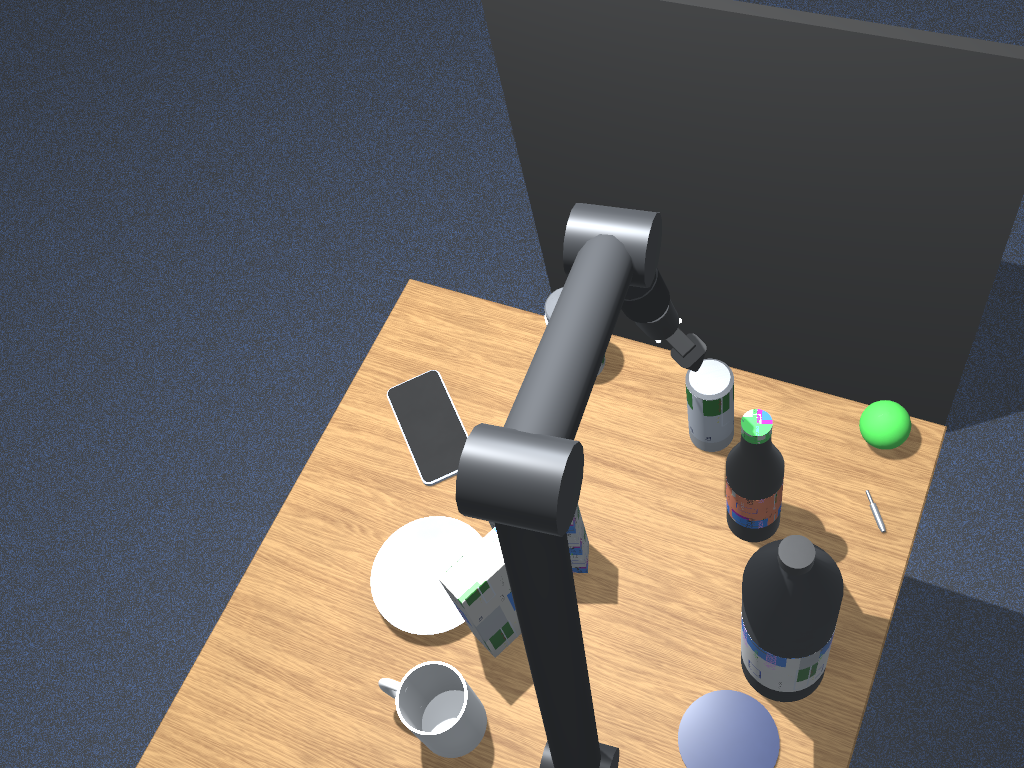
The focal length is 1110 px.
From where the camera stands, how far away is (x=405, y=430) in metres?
1.406

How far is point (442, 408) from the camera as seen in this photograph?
1413 millimetres

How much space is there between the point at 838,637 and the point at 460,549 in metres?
0.434

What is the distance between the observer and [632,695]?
3.933 ft

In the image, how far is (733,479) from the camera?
1153 millimetres

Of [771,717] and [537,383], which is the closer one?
[537,383]

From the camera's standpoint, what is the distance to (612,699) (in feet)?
3.938

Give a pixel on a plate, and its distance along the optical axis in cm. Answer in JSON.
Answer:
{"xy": [417, 574], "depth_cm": 130.8}

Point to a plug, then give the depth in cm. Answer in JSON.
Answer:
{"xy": [876, 513], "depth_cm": 124.8}

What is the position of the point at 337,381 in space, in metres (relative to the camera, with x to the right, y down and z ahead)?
(-0.354, -0.005, 2.256)

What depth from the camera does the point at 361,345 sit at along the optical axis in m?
2.291

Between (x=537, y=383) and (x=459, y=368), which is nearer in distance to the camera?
(x=537, y=383)

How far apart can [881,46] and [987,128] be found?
0.171m

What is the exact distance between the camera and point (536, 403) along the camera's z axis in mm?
668

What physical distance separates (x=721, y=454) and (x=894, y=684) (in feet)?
2.299

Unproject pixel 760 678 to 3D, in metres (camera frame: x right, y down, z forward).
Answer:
(0.252, 0.299, 1.129)

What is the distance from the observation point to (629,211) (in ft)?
2.638

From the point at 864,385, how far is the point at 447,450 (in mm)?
900

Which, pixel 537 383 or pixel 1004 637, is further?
pixel 1004 637
